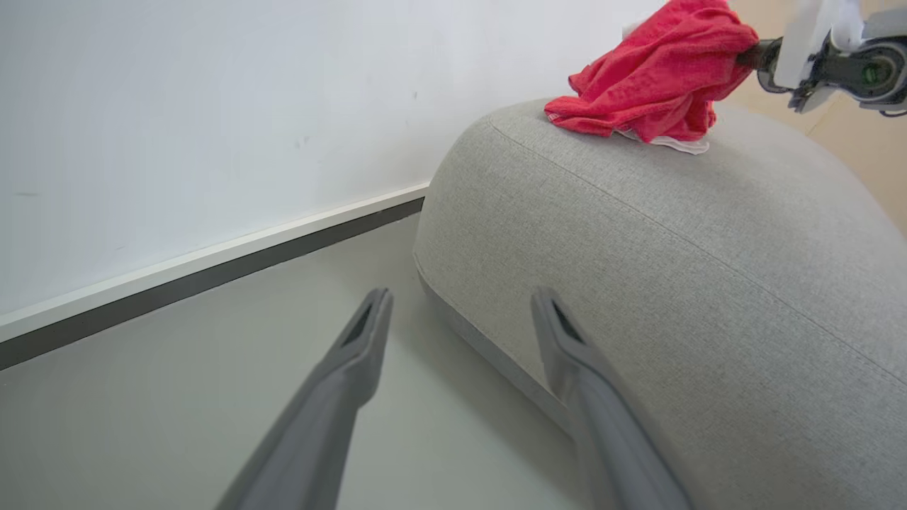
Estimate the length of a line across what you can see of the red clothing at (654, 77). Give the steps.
Actual span ≈ 12.6 cm
Edge pixels: (625, 39), (700, 138)
Apparent span = sqrt((700 - 625)^2 + (138 - 39)^2) = 124 px
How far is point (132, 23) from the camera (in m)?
0.28
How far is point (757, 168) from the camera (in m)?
0.36
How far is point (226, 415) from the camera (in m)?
0.38
